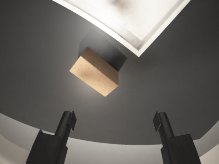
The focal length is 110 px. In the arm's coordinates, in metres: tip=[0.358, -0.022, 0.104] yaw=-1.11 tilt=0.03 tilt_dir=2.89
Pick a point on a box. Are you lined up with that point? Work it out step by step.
Box: at (96, 72)
Where the gripper would land: (116, 61)
Gap right in the picture: about -0.031 m
Gap up in the picture: about 0.002 m
Picture right, in the arm's axes = (cos(yaw), sin(yaw)) = (cos(-1.11), sin(-1.11)) = (0.445, -0.896)
Picture up, in the arm's axes = (-sin(yaw), cos(yaw)) = (0.896, 0.445)
Move = gap right * picture right + gap up * picture up = -0.031 * (0.445, -0.896) + 0.002 * (0.896, 0.445) = (-0.012, 0.029) m
New position = tip + move = (0.358, -0.022) + (-0.012, 0.029) = (0.346, 0.007) m
Length of the move = sqrt((-0.012)^2 + 0.029^2) = 0.031 m
Lined up (within 0.02 m)? 0.031 >= 0.02, so no
